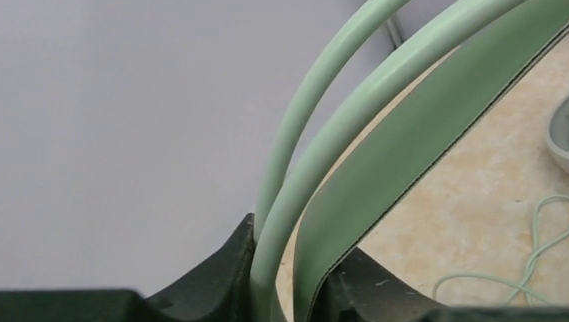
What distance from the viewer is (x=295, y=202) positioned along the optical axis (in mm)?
94

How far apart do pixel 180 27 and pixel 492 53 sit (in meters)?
0.655

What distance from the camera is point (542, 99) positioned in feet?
2.041

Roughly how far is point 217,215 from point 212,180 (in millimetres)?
62

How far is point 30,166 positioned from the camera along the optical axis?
22.18 inches

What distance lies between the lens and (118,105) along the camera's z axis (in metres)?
0.630

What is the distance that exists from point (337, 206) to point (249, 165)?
687mm

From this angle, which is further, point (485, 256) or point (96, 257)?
point (96, 257)

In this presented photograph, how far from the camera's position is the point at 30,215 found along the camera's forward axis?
0.567 metres

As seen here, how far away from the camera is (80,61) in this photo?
593 millimetres

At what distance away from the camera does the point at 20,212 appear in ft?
1.838

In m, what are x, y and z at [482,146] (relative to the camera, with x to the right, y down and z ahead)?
(0.283, -0.021, 0.613)

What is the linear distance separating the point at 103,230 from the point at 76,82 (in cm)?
21.2

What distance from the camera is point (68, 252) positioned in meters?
0.600

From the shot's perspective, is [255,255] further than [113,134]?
No

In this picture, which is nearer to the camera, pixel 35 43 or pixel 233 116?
pixel 35 43

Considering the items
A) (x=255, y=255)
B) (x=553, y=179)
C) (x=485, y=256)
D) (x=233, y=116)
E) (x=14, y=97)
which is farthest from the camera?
(x=233, y=116)

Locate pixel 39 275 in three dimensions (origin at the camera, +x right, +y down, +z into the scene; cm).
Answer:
(-32.9, 15.4, 57.8)

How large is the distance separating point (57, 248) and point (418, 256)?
48.0 centimetres

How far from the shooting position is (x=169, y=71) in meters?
0.675

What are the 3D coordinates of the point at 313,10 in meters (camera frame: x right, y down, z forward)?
(0.057, -0.297, 0.855)

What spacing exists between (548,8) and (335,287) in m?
0.069

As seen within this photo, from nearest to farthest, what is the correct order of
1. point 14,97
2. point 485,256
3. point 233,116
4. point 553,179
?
point 485,256 → point 553,179 → point 14,97 → point 233,116
